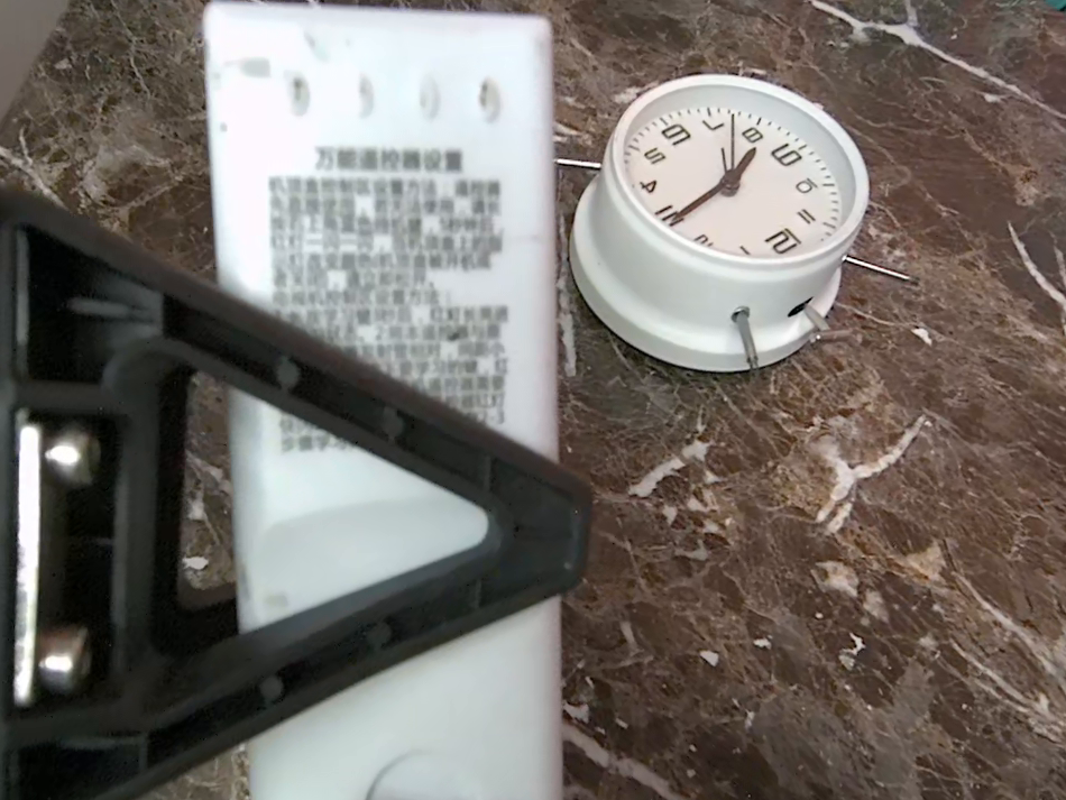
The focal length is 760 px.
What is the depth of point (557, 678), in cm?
11.5
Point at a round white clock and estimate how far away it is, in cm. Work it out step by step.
Pixel: (719, 214)
Edge pixels: (668, 361), (765, 82)
Size in the image = √((765 - 668)² + (361 - 82)²) = 295 px
Actual size ≈ 12.1 cm
Distance from the camera = focal length × actual size / size in the image = 760 × 12.1 / 295 = 31.2 cm
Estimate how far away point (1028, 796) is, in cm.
24.8
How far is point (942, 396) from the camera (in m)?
0.32
